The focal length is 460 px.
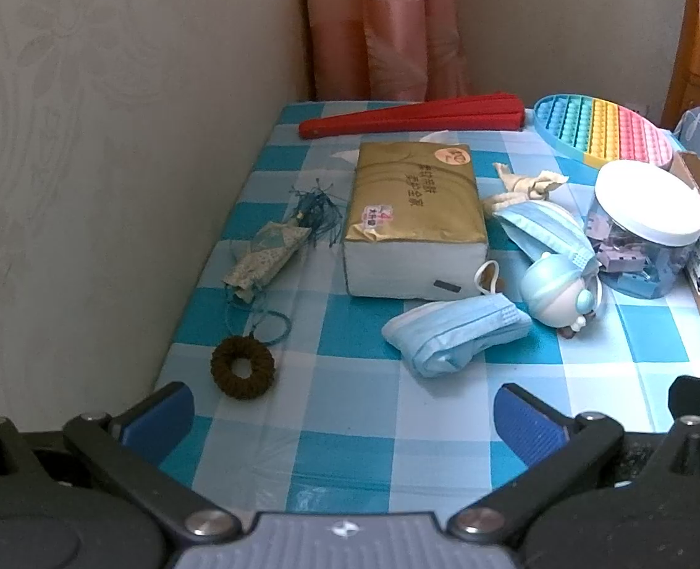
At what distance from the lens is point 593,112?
1.699 feet

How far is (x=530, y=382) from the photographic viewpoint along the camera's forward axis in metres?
0.27

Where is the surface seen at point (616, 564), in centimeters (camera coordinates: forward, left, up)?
(4.4, -3.4, -3.6)

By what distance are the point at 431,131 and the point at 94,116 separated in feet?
1.27

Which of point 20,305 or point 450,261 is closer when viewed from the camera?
point 20,305

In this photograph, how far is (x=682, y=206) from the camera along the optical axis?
0.28 meters

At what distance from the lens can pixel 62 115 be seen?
0.585ft

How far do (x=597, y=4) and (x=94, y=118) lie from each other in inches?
47.83

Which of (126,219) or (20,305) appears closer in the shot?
(20,305)

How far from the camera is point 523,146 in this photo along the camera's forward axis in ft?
1.56

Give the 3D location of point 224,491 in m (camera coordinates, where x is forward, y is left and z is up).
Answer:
(0.229, 0.068, -0.114)

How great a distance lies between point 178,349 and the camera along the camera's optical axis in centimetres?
30.2

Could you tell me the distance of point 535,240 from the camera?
31.3 centimetres

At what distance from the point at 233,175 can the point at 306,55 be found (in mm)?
352

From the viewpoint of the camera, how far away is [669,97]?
953 millimetres

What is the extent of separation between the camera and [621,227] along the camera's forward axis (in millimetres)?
287

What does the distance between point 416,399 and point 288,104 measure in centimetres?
45.1

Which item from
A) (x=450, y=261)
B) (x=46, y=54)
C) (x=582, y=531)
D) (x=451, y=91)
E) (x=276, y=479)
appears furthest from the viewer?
(x=451, y=91)

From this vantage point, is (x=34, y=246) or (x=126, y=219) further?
(x=126, y=219)

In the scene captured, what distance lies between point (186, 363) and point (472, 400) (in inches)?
7.30

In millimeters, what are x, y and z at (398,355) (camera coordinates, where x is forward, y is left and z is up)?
(291, -31, -45)

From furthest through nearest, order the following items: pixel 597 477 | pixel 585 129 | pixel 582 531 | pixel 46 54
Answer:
pixel 585 129
pixel 46 54
pixel 597 477
pixel 582 531

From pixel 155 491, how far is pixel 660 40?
1400 millimetres
